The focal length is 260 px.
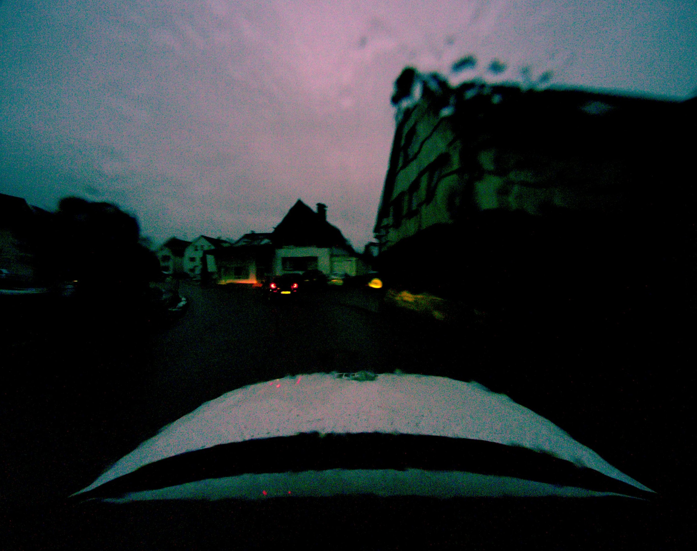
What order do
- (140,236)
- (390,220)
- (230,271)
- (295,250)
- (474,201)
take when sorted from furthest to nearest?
1. (230,271)
2. (295,250)
3. (390,220)
4. (140,236)
5. (474,201)

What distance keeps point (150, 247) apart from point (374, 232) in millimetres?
20878

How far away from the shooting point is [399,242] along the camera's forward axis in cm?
1158

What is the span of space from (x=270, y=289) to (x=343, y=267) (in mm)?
14443

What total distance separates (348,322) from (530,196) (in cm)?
608

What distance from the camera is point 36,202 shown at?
7368 millimetres

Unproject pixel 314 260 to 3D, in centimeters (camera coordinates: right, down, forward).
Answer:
(-437, -145, 2959)

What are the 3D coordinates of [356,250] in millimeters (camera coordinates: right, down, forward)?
(356, -2522, 28650)

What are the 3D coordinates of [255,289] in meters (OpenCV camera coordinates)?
(-11.97, 1.90, 31.97)

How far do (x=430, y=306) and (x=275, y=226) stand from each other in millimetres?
25044

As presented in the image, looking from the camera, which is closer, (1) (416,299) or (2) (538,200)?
(2) (538,200)

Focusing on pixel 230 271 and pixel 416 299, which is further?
pixel 230 271

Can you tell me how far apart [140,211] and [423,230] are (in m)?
9.73

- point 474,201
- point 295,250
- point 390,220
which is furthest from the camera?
point 295,250

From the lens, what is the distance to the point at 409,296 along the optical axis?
10182 mm

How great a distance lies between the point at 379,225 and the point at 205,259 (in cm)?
2653

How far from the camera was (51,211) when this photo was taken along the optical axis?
25.6 ft

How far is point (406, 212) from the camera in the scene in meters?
10.7

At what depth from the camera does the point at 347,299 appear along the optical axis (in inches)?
586

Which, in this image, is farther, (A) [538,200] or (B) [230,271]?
(B) [230,271]

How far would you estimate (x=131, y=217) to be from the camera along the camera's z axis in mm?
9302

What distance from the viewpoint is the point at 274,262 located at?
30428 millimetres

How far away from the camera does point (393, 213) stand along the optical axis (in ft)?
41.5
